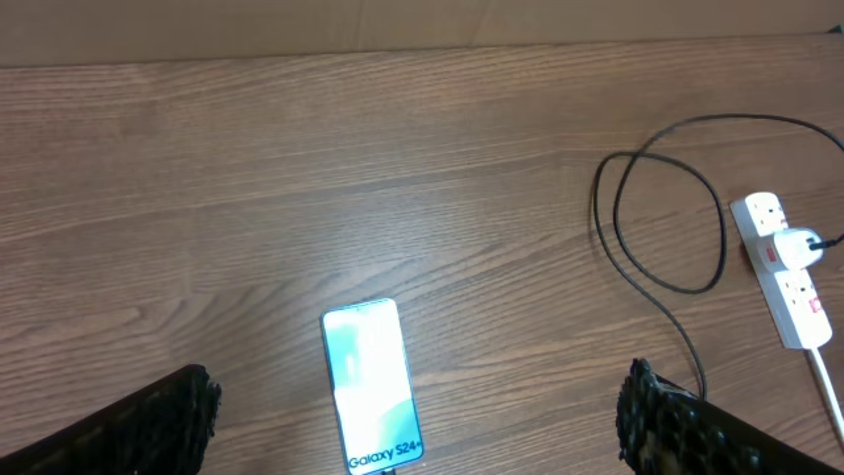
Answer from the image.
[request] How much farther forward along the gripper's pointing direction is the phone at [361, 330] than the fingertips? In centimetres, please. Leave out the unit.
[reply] 27.5
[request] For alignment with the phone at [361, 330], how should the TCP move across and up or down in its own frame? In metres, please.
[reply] left 0.061; down 0.201
